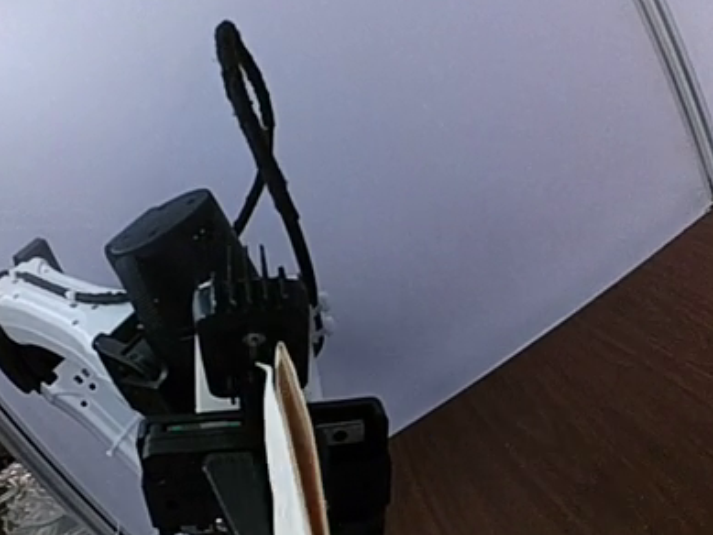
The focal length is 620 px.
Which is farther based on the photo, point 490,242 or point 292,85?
point 490,242

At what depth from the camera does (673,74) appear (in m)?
0.760

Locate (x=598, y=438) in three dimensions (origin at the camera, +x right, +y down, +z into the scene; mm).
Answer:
(237, 169, 565)

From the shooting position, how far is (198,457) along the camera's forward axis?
0.219 meters

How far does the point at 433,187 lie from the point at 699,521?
47.0cm

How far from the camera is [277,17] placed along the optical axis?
64.5 cm

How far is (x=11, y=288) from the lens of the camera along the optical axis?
1.472 ft

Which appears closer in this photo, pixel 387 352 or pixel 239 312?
pixel 239 312

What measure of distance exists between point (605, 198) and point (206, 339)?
2.369ft

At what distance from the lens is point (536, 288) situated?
798 mm

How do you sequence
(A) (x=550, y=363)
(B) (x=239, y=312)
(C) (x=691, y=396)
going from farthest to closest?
1. (A) (x=550, y=363)
2. (C) (x=691, y=396)
3. (B) (x=239, y=312)

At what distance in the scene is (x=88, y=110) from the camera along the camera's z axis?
62.5 cm

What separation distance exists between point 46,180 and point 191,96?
190 millimetres

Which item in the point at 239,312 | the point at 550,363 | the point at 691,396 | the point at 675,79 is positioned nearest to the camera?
the point at 239,312

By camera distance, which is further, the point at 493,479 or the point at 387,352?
the point at 387,352

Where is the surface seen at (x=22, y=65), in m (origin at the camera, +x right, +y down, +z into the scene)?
(-0.368, -0.222, 0.594)

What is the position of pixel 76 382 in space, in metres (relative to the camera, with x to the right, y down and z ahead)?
(-0.251, 0.104, 0.514)

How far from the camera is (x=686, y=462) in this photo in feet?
1.571

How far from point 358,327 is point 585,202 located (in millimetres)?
341

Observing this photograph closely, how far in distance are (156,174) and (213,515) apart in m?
0.497

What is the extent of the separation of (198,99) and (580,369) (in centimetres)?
51.9

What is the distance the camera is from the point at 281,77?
663mm

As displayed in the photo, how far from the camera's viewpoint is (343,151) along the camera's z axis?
0.699 metres
